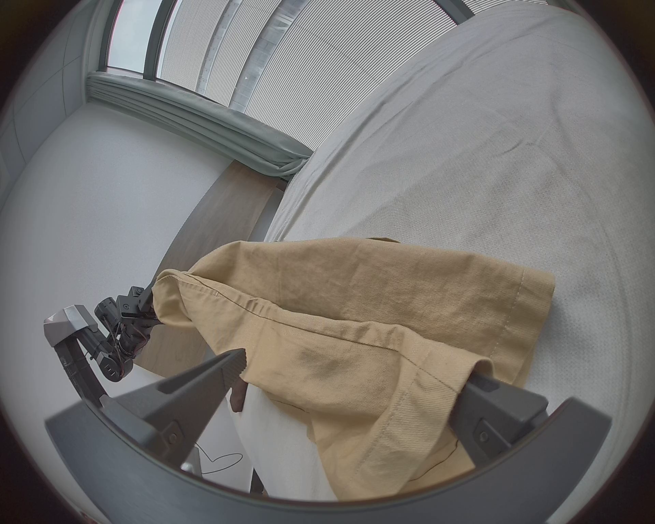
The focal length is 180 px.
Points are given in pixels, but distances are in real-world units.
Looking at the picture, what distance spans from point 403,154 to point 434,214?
0.146 meters

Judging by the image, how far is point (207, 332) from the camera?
0.166 meters

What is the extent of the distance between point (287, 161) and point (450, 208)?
4.166 feet

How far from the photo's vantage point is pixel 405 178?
208 millimetres

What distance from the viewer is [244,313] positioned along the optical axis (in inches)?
6.46

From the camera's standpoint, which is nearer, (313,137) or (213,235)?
(213,235)

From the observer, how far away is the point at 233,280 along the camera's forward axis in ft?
0.693

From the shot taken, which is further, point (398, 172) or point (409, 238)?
point (398, 172)

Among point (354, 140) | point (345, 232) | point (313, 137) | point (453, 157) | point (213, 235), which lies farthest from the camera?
point (313, 137)

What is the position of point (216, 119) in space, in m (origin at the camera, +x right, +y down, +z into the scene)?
(-0.740, -0.954, 0.856)

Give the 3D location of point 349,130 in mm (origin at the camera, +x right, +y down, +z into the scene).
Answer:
(91, -523, 603)

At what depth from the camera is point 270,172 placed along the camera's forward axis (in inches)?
45.81

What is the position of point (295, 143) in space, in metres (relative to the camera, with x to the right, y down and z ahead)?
(-0.222, -0.825, 1.086)

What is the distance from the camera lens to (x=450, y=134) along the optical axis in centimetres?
16.2

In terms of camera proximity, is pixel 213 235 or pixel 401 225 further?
pixel 213 235

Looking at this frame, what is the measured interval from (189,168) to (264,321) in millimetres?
1386

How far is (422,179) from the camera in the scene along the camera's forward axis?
0.593 ft

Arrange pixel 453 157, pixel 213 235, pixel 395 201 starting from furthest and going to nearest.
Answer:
pixel 213 235 > pixel 395 201 > pixel 453 157

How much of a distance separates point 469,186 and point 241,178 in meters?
1.348

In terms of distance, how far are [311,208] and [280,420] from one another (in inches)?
19.36

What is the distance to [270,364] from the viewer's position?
0.128 meters

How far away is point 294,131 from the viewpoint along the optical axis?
1.041 metres

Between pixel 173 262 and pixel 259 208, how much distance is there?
0.633 m
